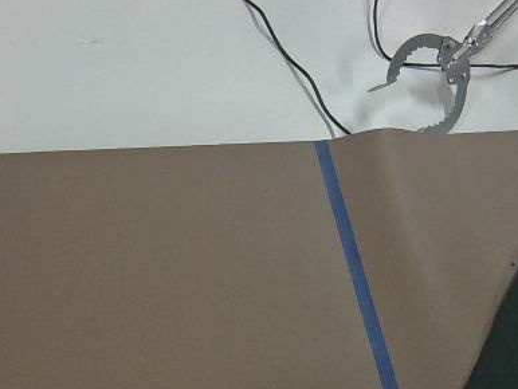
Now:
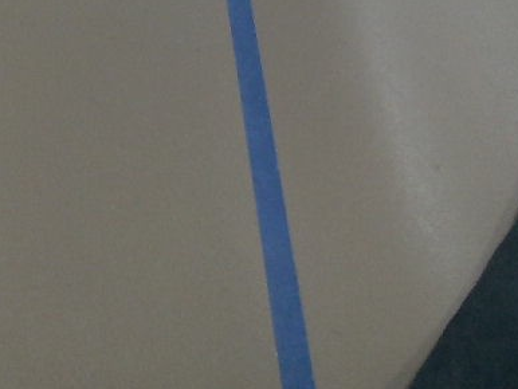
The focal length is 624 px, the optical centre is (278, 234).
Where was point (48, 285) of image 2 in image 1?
[270, 372]
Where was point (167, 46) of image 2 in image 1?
[299, 222]
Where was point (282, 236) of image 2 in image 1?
[379, 338]
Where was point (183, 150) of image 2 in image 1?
[320, 290]
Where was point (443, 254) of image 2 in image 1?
[459, 344]
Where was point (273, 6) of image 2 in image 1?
[352, 192]
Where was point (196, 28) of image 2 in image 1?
[312, 209]
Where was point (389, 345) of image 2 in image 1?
out of view
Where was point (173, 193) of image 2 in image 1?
[320, 316]
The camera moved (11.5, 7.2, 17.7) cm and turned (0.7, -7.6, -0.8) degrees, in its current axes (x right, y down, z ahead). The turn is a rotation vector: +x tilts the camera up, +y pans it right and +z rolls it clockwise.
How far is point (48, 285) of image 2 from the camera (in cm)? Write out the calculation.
In image 1: (270, 372)
Lens distortion: small
With the camera's turn undone = (270, 372) rotated by (-0.7, 7.6, 0.8) degrees = (351, 381)
Shift in x = 351 - 48 = 303 px
Pixels from centre = 351 - 278 = 73 px
Depth = (focal length * move right - pixels from centre * move ahead) / shift = (624 * 11.5 - 73 * 17.7) / 303 = (7176 - 1292.1) / 303 = 5883.9 / 303 = 19.4 cm
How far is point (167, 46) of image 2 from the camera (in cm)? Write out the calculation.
In image 1: (299, 222)
Lens distortion: small
With the camera's turn undone = (299, 222) rotated by (-0.7, 7.6, 0.8) degrees = (383, 230)
Shift in x = 383 - 167 = 216 px
Pixels from centre = 383 - 278 = 105 px
Depth = (focal length * move right - pixels from centre * move ahead) / shift = (624 * 11.5 - 105 * 17.7) / 216 = (7176 - 1858.5) / 216 = 5317.5 / 216 = 24.6 cm
